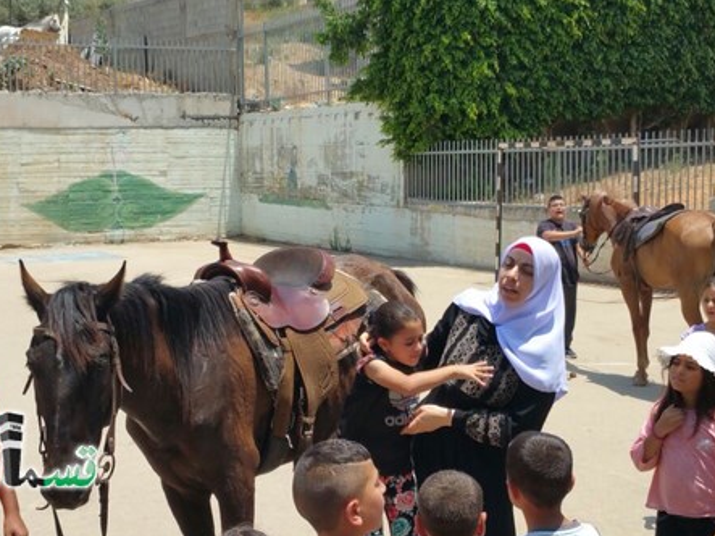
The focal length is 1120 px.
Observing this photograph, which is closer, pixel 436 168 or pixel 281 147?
pixel 436 168

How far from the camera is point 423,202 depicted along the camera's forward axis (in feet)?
71.8

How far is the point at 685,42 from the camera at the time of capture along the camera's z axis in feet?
75.6

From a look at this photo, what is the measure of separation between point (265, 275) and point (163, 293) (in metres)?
0.63

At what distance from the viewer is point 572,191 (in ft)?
59.7

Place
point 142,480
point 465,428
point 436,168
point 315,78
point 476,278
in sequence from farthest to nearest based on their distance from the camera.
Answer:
point 315,78, point 436,168, point 476,278, point 142,480, point 465,428

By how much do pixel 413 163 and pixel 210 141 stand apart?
26.4 ft

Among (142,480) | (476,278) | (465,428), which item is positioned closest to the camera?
(465,428)

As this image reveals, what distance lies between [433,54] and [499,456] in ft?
57.5

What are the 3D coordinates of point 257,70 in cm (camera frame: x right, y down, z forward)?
(-263, -519, 2931)

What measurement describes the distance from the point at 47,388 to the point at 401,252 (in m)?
19.1

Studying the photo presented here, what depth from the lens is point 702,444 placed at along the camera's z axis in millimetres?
4324

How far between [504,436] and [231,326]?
147 cm

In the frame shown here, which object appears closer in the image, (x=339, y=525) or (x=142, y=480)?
(x=339, y=525)

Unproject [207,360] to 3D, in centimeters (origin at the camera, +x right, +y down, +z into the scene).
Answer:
(-63, 39, 465)

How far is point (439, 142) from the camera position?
21.6 meters

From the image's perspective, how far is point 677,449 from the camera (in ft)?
14.4

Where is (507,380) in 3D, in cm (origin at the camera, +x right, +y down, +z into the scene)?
(53, 39, 395)

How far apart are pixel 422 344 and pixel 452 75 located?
17.4m

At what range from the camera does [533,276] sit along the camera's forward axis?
397 centimetres

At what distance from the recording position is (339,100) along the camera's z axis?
2565 cm

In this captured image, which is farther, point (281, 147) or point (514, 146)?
point (281, 147)

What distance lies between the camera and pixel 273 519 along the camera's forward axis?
20.9 ft
